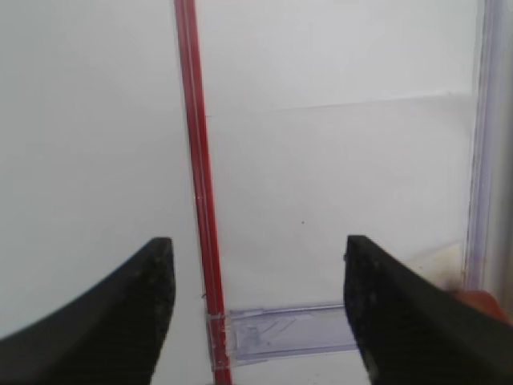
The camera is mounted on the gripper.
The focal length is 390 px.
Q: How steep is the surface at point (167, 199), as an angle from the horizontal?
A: 0 degrees
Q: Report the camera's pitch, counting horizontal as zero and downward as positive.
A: 72 degrees
